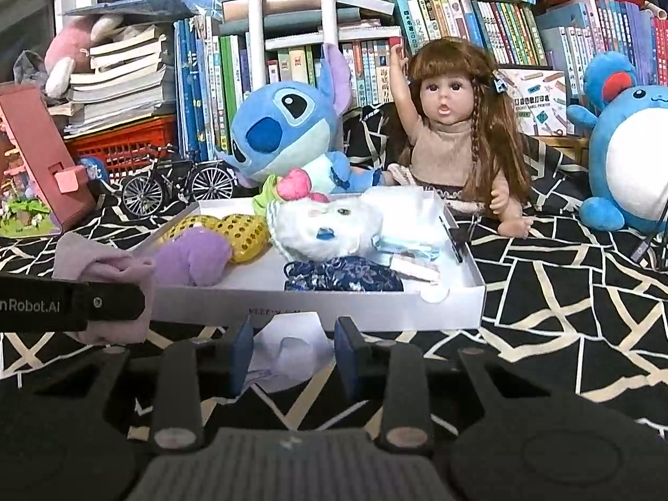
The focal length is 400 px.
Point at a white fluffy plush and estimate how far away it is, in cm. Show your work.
Position in the image: (313, 231)
Edges: (324, 203), (326, 260)
Size in the image = sqrt((326 - 324)**2 + (260 - 203)**2) = 57 px
Physical size ~ 4.8 cm
Depth = focal length * physical size / size in the image = 400 * 4.8 / 57 = 33.7 cm
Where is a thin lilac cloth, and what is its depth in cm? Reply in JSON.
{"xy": [79, 257], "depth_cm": 18.3}
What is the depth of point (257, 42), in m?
0.541
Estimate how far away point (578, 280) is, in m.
0.289
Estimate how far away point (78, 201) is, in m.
0.596
